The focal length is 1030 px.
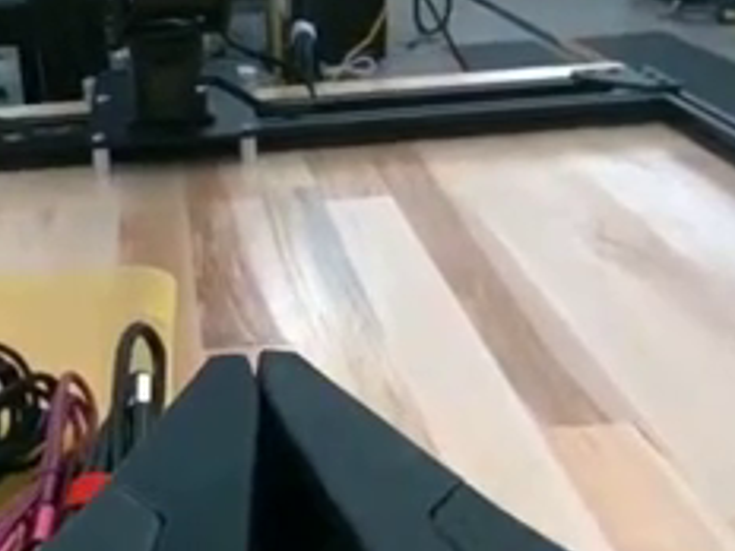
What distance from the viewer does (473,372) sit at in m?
0.49

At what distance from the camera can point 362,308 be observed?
0.55m

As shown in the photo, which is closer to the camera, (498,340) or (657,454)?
(657,454)

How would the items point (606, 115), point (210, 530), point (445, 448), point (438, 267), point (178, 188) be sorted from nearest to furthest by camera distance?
1. point (210, 530)
2. point (445, 448)
3. point (438, 267)
4. point (178, 188)
5. point (606, 115)

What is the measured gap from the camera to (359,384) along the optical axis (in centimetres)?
47.8

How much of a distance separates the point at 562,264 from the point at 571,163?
182 millimetres

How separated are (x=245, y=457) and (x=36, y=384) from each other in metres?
0.34

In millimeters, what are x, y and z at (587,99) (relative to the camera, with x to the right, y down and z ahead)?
(166, -138, 862)

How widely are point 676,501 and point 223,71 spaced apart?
51.9 cm

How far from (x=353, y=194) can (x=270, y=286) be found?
0.503 ft

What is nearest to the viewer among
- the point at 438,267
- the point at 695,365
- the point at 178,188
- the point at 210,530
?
the point at 210,530

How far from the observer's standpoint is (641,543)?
1.282 feet

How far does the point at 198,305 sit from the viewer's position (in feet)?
1.78

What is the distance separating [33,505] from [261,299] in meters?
0.24

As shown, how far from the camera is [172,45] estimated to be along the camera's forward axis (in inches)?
28.73

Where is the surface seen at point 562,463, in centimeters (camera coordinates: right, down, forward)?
(7.2, 7.2, 43.0)

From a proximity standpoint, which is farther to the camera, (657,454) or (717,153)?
(717,153)

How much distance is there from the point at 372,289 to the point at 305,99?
12.77 inches

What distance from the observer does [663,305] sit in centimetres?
56.2

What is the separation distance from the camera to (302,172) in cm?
74.2

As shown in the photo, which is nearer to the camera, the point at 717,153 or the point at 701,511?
the point at 701,511

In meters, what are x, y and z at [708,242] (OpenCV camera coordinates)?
(0.185, -0.020, 0.638)

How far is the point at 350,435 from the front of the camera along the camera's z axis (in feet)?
0.29
